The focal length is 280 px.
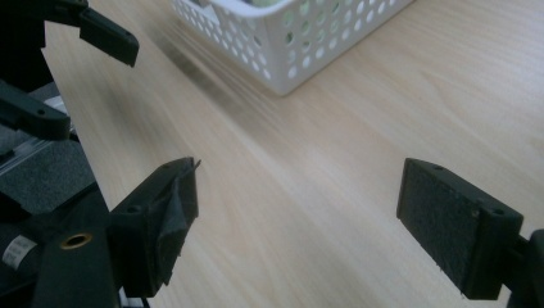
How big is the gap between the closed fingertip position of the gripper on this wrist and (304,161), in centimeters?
9.0

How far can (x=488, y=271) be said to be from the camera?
0.067 m

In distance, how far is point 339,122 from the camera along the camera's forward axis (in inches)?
8.41

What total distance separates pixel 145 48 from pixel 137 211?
0.293m

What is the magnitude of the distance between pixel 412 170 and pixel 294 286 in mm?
104

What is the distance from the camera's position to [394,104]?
21.4 cm

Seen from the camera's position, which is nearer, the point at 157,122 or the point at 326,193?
the point at 326,193

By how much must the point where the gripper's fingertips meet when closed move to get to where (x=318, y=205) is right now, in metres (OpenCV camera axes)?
(0.022, 0.028, 0.070)

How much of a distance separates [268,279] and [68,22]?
0.212 metres

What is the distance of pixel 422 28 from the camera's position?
0.252 meters

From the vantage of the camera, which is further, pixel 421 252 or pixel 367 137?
pixel 367 137

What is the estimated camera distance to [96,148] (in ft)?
0.792

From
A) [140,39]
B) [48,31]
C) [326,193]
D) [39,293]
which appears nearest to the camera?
[39,293]

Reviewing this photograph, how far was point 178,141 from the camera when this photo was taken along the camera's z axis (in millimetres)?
230

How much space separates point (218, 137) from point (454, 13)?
24.4 cm

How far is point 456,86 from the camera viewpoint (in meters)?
0.214

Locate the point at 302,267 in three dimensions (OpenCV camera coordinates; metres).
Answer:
(0.018, 0.068, 0.165)

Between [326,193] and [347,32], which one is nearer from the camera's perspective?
[326,193]

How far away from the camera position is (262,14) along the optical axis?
6.35 inches

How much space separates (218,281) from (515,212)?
0.495 feet

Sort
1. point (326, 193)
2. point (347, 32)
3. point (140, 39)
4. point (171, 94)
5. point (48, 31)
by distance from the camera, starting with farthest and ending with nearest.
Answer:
point (48, 31), point (140, 39), point (171, 94), point (347, 32), point (326, 193)

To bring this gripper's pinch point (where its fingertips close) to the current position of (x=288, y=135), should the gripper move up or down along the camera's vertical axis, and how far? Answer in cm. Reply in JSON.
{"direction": "up", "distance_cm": 2.1}

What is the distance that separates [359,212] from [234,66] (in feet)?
0.579

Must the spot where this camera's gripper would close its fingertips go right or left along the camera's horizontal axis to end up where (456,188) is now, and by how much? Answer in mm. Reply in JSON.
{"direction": "right", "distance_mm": 41}

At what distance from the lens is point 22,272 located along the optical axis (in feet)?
0.930

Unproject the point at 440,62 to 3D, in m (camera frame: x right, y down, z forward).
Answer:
(0.140, -0.076, 0.229)

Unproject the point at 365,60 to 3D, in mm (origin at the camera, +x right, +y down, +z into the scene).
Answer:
(82, -81, 243)
